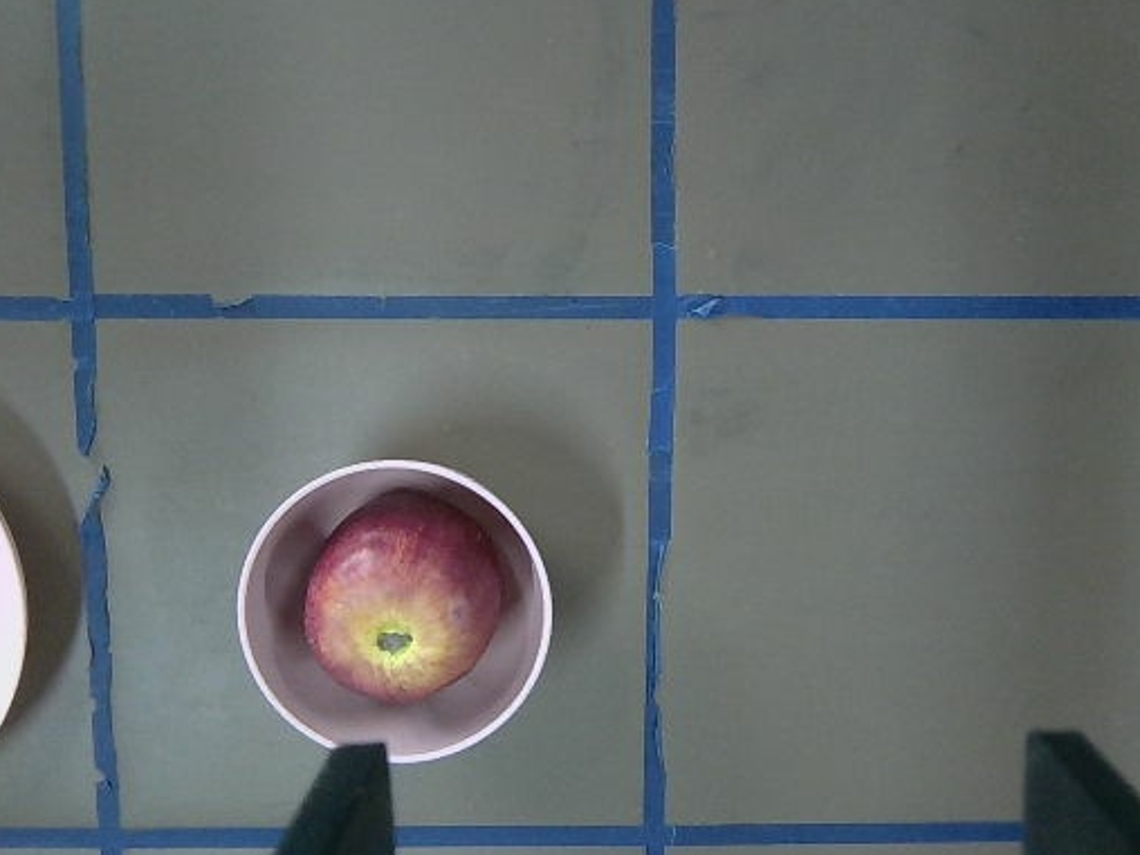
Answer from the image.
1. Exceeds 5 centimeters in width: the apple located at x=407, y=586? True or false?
True.
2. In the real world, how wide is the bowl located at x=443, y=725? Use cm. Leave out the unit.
12.0
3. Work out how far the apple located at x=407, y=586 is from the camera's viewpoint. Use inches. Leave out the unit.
15.0
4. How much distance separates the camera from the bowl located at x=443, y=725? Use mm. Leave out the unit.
420
